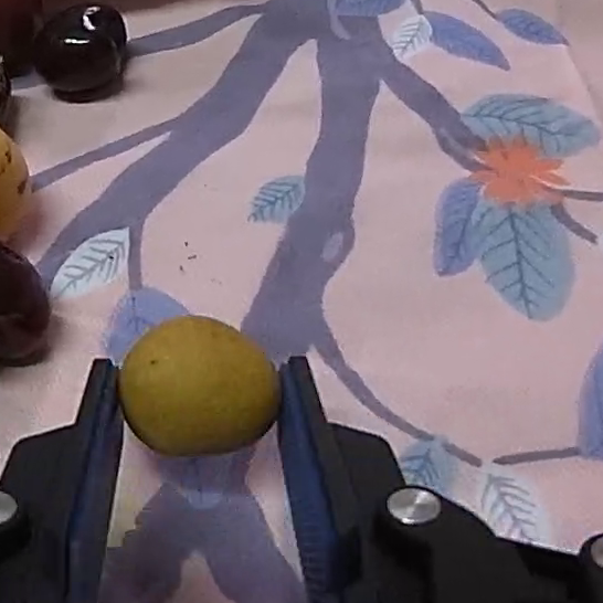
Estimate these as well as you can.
Is the small yellow fruit located at [198, 391] more than 70 millimetres in width? Write 1 for yes and 0 for no.
0

I'd like the distance from the camera to the small yellow fruit located at [198, 391]. Report lengths in mm. Reply in plain English.
The estimated depth of the small yellow fruit located at [198, 391] from the camera is 106 millimetres.

